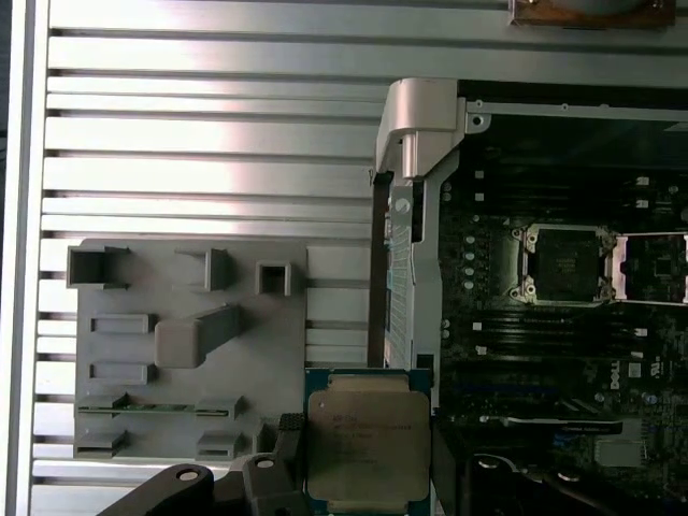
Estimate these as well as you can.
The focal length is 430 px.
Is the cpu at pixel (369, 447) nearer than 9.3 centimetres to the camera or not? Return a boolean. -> False
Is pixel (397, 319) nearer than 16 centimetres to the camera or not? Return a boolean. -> False
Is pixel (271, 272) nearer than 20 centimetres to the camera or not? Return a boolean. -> False
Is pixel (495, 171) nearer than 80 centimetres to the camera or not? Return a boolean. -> True
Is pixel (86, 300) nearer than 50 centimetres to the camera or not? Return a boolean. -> True
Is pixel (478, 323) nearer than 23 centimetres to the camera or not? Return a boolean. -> False
